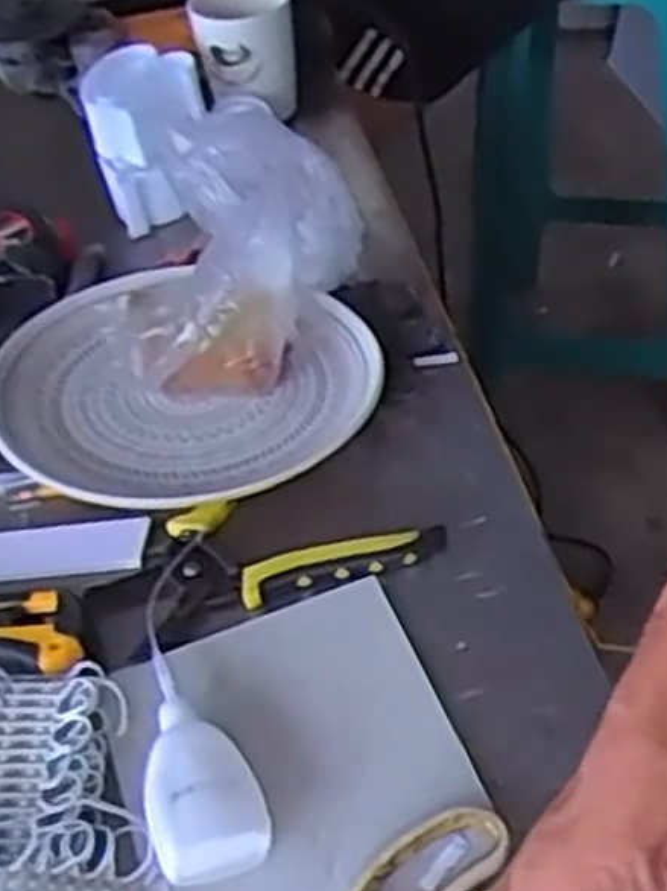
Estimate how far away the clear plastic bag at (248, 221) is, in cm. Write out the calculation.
Endpoints: (242, 98), (242, 394)
Actual size ≈ 17.2 cm
Size in pixels = 394 - 98 = 296 px
Focal length ≈ 1200 px
Depth = focal length × actual size / size in pixels = 1200 × 17.2 / 296 = 69.7 cm
